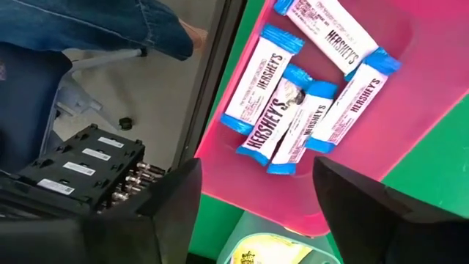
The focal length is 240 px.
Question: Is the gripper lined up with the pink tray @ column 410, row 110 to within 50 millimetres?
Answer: no

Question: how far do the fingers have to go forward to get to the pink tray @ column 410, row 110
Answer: 6.0 centimetres

